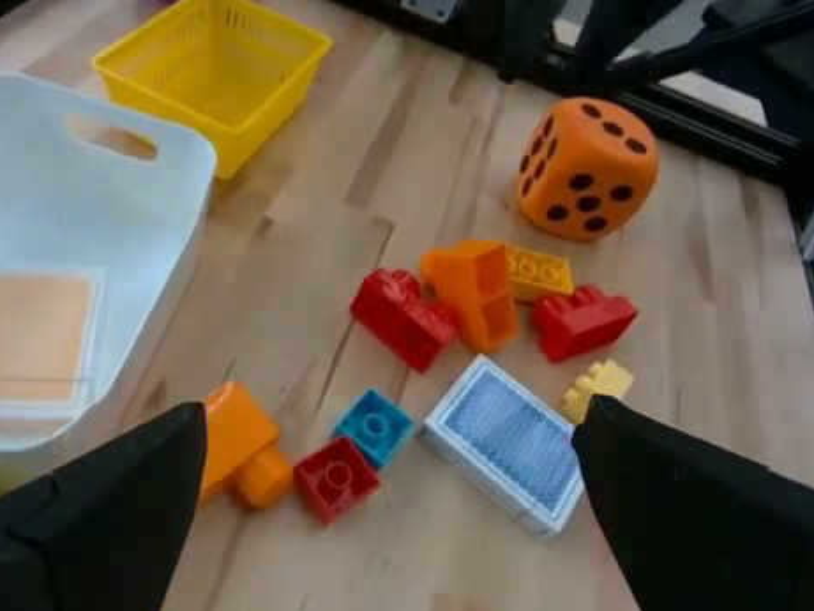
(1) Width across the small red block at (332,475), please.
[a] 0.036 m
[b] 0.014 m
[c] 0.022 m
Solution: [a] 0.036 m
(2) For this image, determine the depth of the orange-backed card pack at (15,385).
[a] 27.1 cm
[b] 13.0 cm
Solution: [a] 27.1 cm
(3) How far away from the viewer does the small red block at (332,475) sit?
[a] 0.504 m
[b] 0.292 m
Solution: [b] 0.292 m
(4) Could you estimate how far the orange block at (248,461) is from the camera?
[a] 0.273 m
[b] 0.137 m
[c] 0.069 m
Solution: [a] 0.273 m
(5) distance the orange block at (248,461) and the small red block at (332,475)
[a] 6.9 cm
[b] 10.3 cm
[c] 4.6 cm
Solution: [c] 4.6 cm
